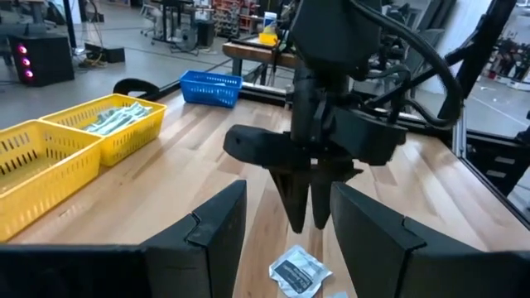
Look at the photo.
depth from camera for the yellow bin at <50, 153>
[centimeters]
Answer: 37.5cm.
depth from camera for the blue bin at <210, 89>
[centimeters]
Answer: 66.3cm.
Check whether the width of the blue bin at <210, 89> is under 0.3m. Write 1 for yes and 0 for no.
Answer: 1
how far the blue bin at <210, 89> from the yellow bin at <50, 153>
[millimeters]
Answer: 367mm.
